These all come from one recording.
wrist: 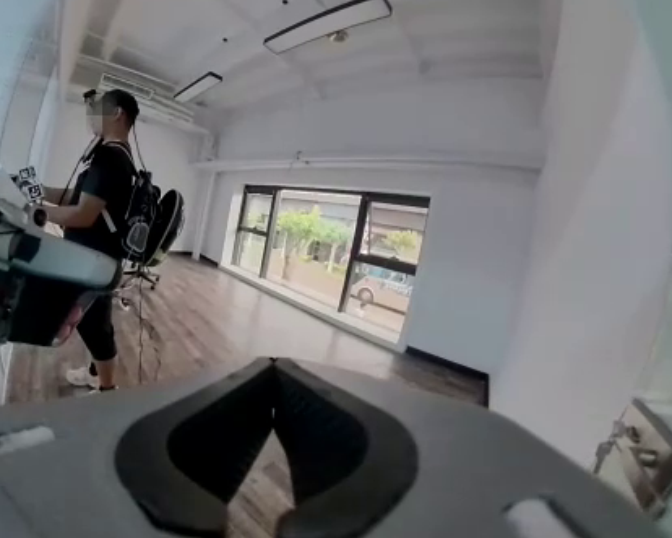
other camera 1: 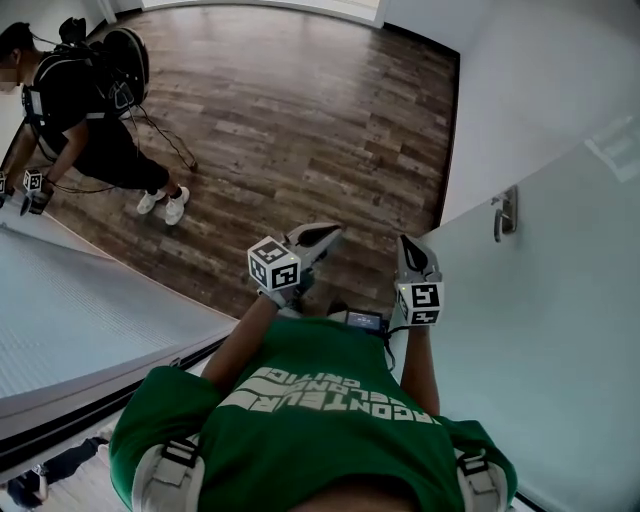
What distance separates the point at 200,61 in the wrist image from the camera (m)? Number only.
2.2
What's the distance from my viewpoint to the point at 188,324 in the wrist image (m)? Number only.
2.0
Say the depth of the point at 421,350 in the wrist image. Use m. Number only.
2.6
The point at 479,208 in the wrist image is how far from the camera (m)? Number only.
2.2
